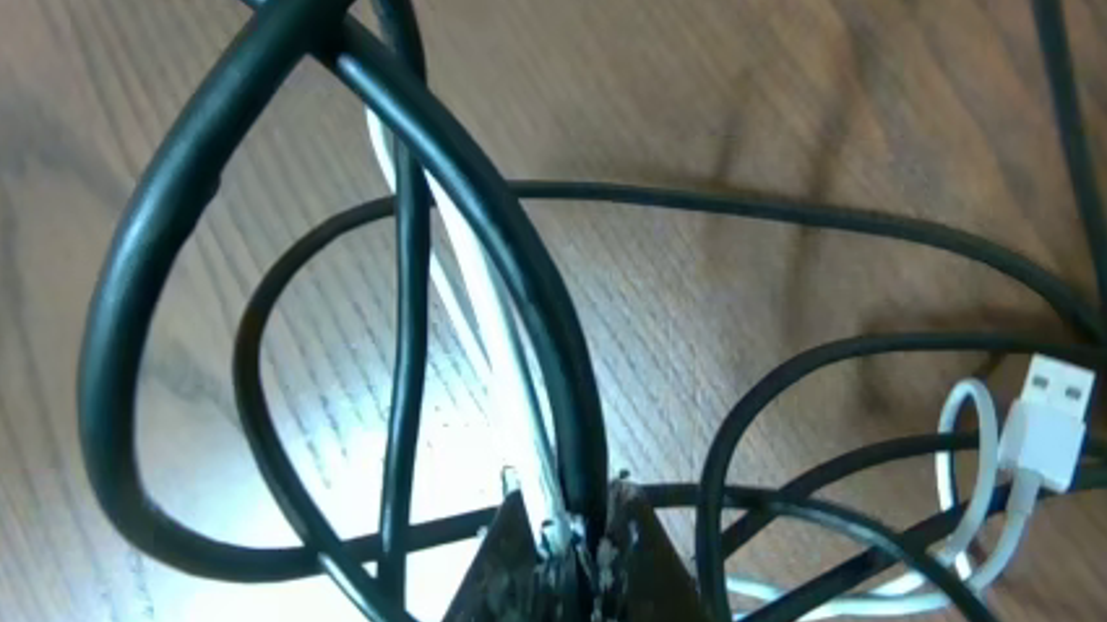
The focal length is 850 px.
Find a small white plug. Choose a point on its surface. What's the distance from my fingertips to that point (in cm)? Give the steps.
Where the fingertips would meet: pixel (560, 577), depth ~ 9.5 cm
Small white plug: pixel (1043, 443), depth ~ 15.9 cm
Forward = object depth - fingertip depth = 15.9 - 9.5 = 6.4 cm
Right of the fingertips ~ 9.1 cm
Down from the fingertips ~ -0.1 cm
Distance = sqrt(forward**2 + right**2 + down**2) = sqrt(6.4**2 + 9.1**2 + (-0.1)**2) = 11.1 cm
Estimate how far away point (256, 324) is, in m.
0.256
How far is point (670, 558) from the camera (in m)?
0.076
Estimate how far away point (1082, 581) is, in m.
0.193
